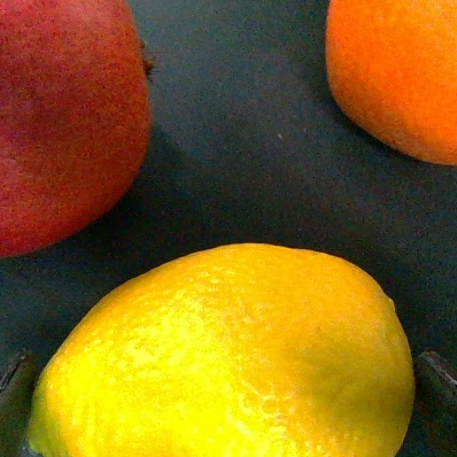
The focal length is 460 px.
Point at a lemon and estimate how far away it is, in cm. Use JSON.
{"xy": [224, 388], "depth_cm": 7.9}
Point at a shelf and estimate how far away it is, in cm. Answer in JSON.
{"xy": [276, 181], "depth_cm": 15.0}
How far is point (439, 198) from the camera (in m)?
0.157
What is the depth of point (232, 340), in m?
0.081
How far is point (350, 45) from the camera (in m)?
0.114
